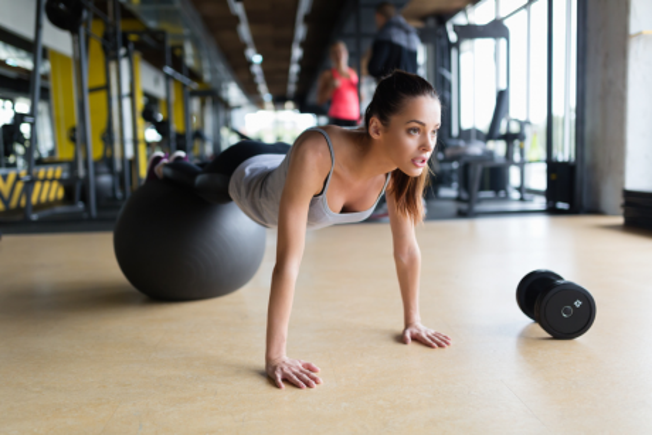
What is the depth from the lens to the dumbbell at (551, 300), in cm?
153.8
